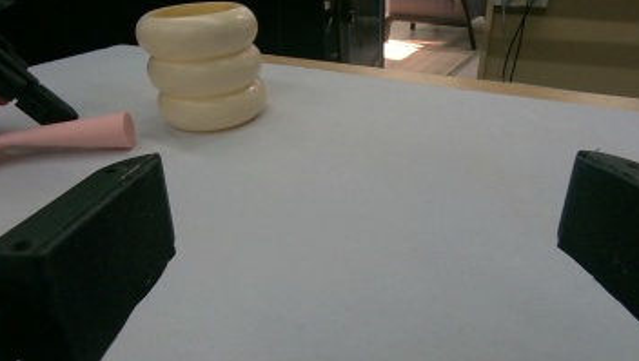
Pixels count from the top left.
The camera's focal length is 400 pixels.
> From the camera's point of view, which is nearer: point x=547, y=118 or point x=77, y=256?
point x=77, y=256
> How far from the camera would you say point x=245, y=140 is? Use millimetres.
roughly 346 millimetres
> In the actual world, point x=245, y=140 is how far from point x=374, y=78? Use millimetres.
roughly 196 millimetres
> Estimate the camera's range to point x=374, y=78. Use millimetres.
roughly 466 millimetres
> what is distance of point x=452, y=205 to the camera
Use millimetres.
roughly 242 millimetres
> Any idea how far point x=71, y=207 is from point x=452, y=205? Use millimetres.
roughly 215 millimetres
